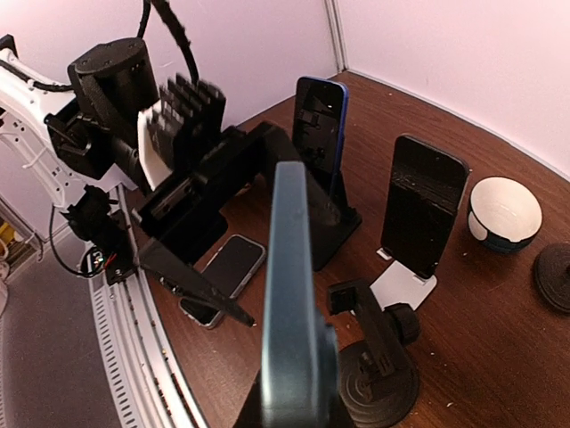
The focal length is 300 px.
### farther from camera: pixel (x=383, y=305) than pixel (x=285, y=149)?
A: No
B: Yes
B

### Measure how far pixel (x=90, y=145) and pixel (x=447, y=201) are from each other.
A: 7.0 in
B: 36.3 in
C: 12.1 in
D: 20.9 in
C

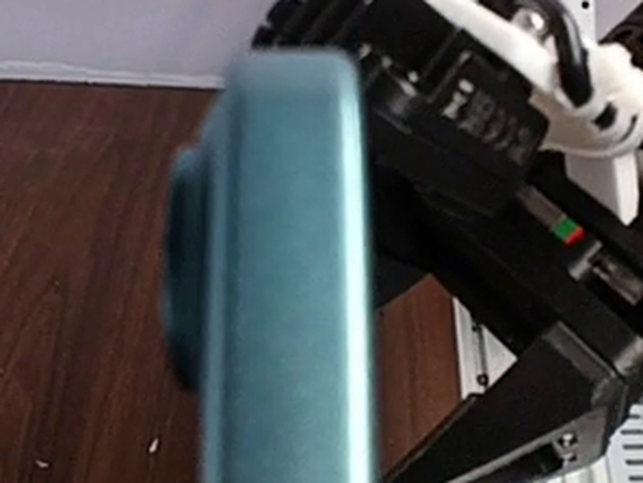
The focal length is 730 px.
### farther from camera: pixel (x=152, y=161) than pixel (x=483, y=79)?
A: Yes
B: No
A

### Measure how far pixel (x=410, y=239) and pixel (x=483, y=79) are from each other.
A: 4.3 in
B: 0.9 in
C: 2.0 in
A

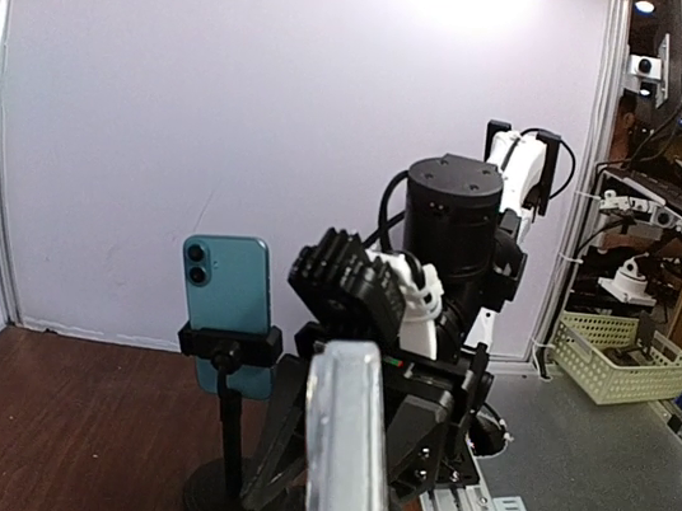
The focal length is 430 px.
### farther from camera: pixel (x=144, y=245) than pixel (x=411, y=507)?
A: Yes
B: No
A

### Measure how far pixel (x=411, y=507) and pixel (x=461, y=312) are from each other.
A: 11.6 in
B: 21.7 in
A

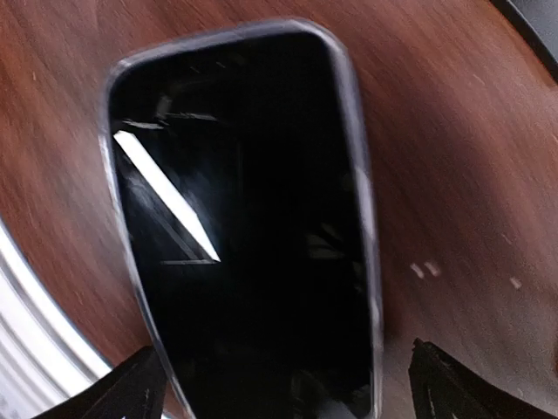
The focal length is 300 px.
### Measure how far pixel (x=83, y=202) and pixel (x=302, y=230) are from each other.
A: 0.8 in
B: 5.9 in
C: 3.0 in
D: 1.5 in
C

